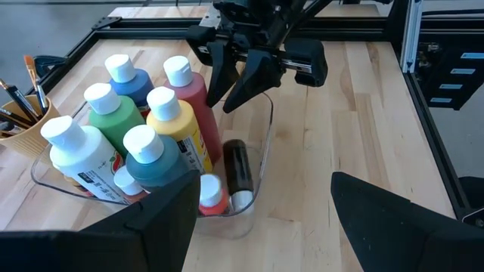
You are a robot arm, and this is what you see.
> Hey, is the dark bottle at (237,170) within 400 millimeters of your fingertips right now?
yes
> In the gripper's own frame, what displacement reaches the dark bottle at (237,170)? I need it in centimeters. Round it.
It's 2 centimeters to the left, 10 centimeters down and 20 centimeters forward in the gripper's frame.
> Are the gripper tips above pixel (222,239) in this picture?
Yes.
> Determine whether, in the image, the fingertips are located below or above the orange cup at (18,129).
In the image, the fingertips are below the orange cup at (18,129).
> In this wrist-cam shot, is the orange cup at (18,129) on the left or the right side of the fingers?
Hmm, left.
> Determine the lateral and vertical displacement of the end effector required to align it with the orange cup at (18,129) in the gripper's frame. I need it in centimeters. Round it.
In the tool frame, pointing the fingers straight at the orange cup at (18,129) calls for a shift of 29 centimeters to the left and 4 centimeters down.
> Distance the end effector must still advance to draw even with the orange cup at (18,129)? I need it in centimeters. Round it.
About 19 centimeters, forward only.
